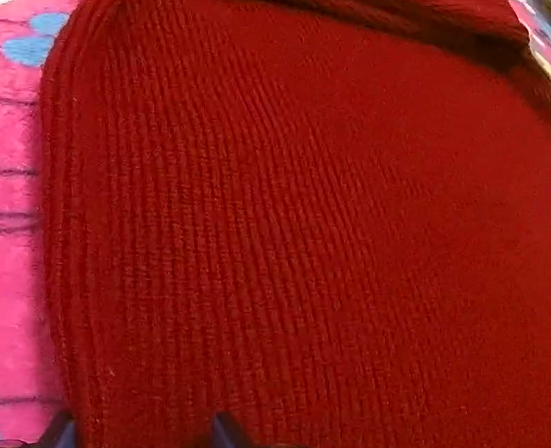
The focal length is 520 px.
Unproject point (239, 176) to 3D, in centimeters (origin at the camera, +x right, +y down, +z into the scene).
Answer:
(-1.6, -2.2, 23.6)

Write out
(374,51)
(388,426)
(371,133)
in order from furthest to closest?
(374,51)
(371,133)
(388,426)

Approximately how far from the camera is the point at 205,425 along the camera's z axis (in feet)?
0.522

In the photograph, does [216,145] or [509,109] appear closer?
[216,145]

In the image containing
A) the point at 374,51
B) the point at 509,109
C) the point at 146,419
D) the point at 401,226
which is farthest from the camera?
the point at 509,109

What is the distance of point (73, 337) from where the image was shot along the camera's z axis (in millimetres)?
151

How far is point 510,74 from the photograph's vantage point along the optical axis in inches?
18.65

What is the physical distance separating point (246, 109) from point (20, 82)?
0.116 metres

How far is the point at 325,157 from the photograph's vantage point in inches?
10.63

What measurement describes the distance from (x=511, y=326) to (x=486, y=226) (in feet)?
0.231

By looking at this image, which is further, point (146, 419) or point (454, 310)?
point (454, 310)

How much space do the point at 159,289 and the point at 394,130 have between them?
0.639 feet

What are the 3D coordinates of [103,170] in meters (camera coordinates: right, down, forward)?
(-0.070, -0.023, 0.206)

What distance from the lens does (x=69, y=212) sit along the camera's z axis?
0.183m

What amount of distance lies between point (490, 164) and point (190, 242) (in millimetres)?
246

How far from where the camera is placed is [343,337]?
0.668 ft

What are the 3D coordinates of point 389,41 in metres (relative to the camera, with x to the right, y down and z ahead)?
(0.095, -0.144, 0.386)

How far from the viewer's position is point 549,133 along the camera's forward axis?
439mm

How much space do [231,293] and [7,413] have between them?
0.307 ft

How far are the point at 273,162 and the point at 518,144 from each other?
25.1 centimetres

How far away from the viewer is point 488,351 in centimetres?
23.8

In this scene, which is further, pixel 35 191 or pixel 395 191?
pixel 395 191

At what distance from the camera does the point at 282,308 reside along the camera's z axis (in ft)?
0.656
